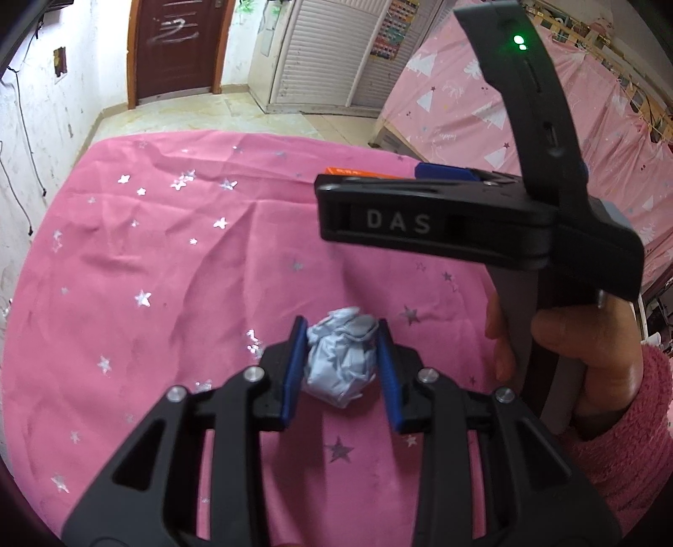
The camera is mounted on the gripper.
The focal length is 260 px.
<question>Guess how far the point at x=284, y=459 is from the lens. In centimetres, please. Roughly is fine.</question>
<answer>About 9 centimetres.</answer>
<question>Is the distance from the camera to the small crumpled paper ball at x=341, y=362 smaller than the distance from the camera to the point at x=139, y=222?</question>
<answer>Yes</answer>
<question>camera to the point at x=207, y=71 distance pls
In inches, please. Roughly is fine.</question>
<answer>63 inches from the camera.</answer>
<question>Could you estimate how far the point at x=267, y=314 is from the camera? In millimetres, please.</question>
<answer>Its depth is about 127 millimetres.</answer>
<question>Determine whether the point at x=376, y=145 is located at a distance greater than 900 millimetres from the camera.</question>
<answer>Yes</answer>
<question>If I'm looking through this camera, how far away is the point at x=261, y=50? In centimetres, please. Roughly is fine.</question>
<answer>It's roughly 152 centimetres from the lens.</answer>
